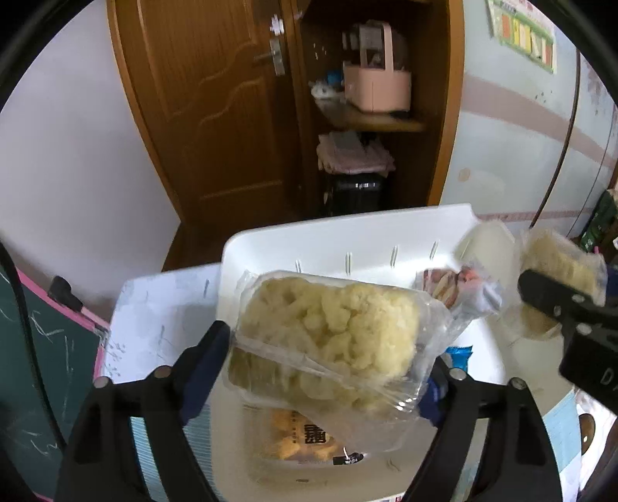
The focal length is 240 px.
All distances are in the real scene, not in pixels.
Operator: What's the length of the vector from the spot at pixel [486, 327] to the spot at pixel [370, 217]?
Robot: 7.8 inches
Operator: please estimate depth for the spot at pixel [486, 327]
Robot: 8.7 inches
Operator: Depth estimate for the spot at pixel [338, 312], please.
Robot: 3.3 inches
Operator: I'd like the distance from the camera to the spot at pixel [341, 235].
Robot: 9.7 inches
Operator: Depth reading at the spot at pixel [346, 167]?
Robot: 33.4 inches
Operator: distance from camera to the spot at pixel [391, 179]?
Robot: 35.6 inches
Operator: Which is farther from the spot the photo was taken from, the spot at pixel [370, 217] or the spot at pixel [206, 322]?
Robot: The spot at pixel [206, 322]
